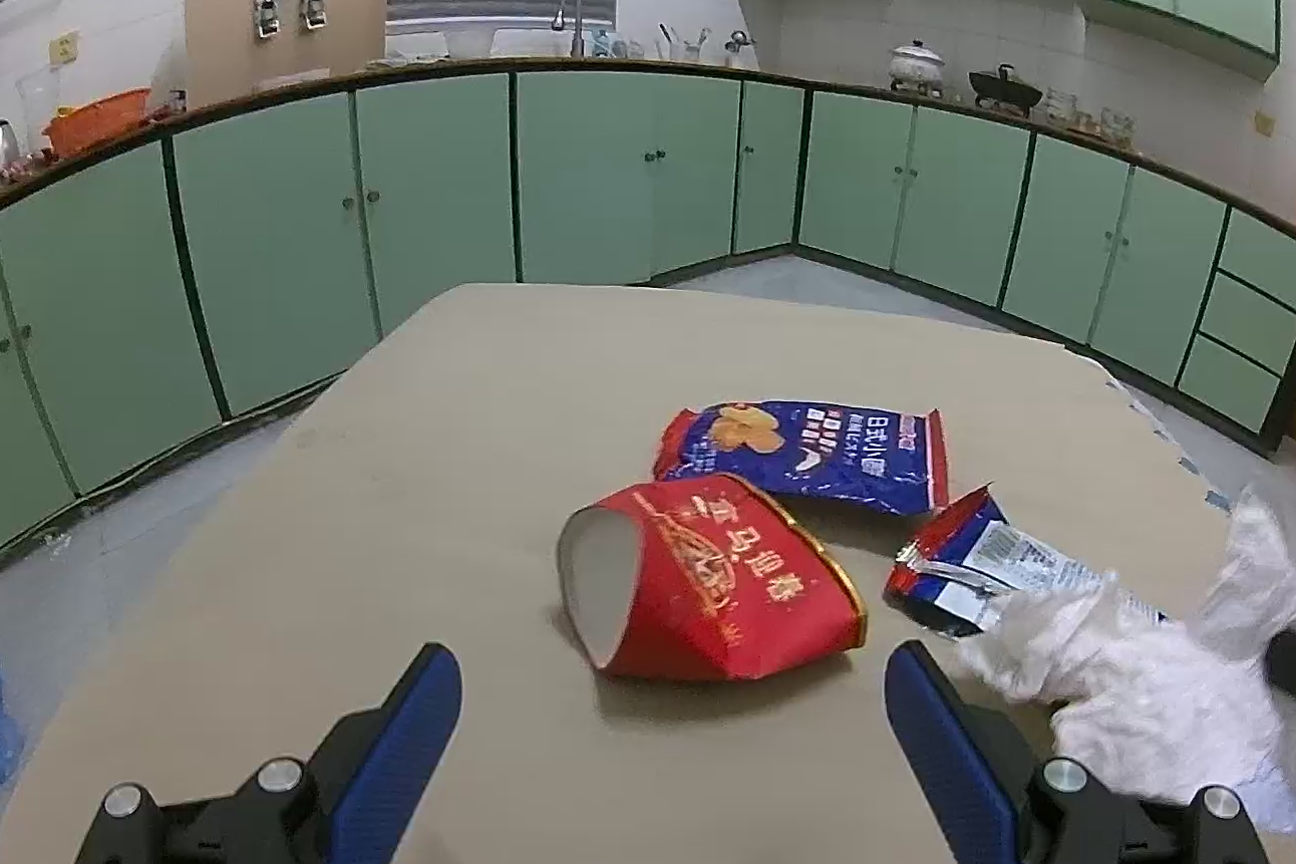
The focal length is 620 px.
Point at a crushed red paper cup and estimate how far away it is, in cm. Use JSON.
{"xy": [689, 579], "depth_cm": 17.7}
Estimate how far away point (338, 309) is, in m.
1.300
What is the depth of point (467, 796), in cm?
15.7
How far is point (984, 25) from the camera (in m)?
1.879
